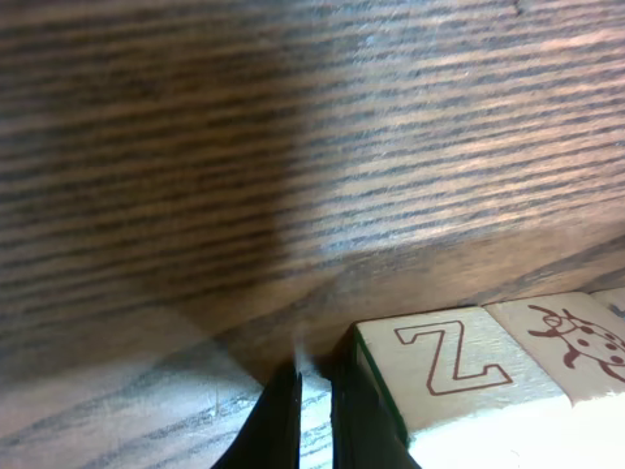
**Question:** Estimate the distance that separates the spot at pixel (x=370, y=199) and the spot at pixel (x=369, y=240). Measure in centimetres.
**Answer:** 0.9 cm

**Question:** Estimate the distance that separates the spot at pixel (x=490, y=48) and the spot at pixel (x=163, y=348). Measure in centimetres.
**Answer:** 8.4 cm

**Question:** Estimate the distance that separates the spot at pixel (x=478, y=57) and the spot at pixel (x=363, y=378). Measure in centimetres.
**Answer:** 6.3 cm

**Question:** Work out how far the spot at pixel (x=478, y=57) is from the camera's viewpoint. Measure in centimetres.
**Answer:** 7.3 cm

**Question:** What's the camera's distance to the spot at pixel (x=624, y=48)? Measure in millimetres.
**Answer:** 78 mm

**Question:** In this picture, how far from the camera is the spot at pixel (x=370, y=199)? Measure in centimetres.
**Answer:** 8.1 cm

